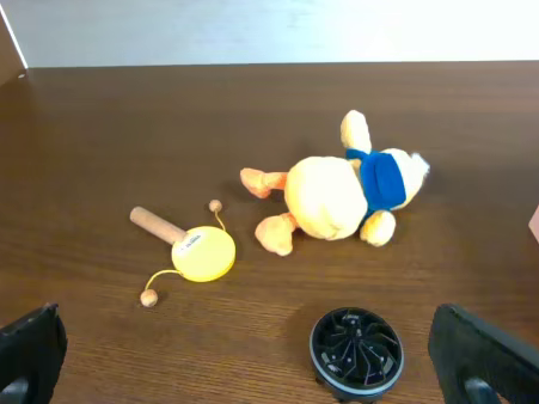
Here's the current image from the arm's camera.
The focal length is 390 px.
Centering the tool tip on the rattle calls for a sideways translation of 3.6 cm to the left.
Moving straight along its axis, the tool tip reaches the level of the black ribbed wheel after 8.6 cm.
Aiming the end effector at the black ribbed wheel requires, in the camera image, a move down.
In this image, the black ribbed wheel sits on the gripper's right.
Only counting the approach direction, the rattle is forward of the fingertip plane by 18.8 cm.
